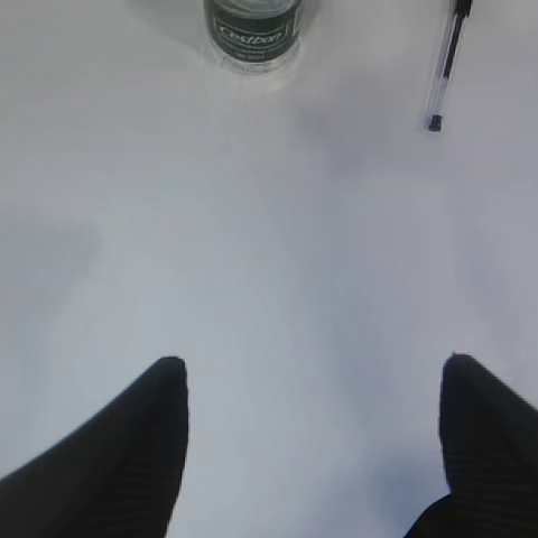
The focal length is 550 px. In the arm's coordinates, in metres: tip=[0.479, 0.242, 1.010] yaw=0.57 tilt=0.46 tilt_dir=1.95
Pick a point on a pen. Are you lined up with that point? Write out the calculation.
Pen: at (454, 28)
Where the gripper would land: (274, 331)
Offset right in the picture ≈ 0.122 m
Offset up in the picture ≈ 0.207 m
Picture right, in the arm's axes = (cos(yaw), sin(yaw)) = (cos(0.57), sin(0.57)) = (0.842, 0.540)
Picture up, in the arm's axes = (-sin(yaw), cos(yaw)) = (-0.540, 0.842)
Move = offset right × picture right + offset up × picture up = 0.122 × (0.842, 0.540) + 0.207 × (-0.540, 0.842) = (-0.009, 0.240) m
Target = tip + move = (0.479, 0.242) + (-0.009, 0.240) = (0.470, 0.482) m
Length of the move = √((-0.009)² + 0.240²) = 0.240 m
Lined up (within 0.02 m)? 0.240 ≥ 0.02, so no
